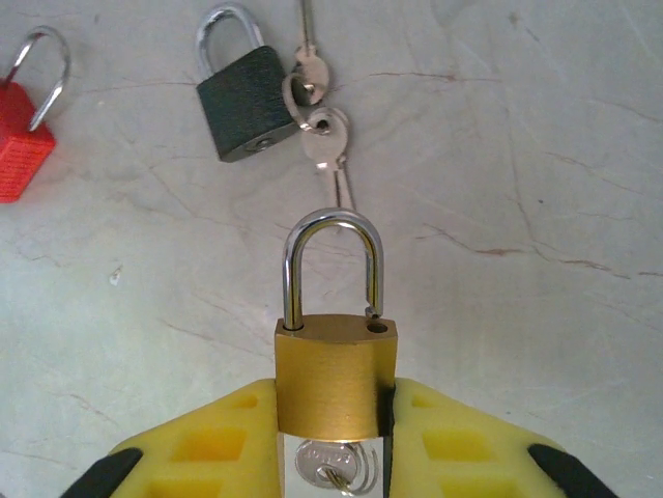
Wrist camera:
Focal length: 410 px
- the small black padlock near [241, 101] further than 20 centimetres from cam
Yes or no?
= No.
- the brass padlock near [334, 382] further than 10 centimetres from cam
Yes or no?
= No.
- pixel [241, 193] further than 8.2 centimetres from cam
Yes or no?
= Yes.
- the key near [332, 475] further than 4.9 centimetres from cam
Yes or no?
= Yes.
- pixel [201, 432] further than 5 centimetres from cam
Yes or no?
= Yes.
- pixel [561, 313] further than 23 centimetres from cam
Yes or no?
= No.
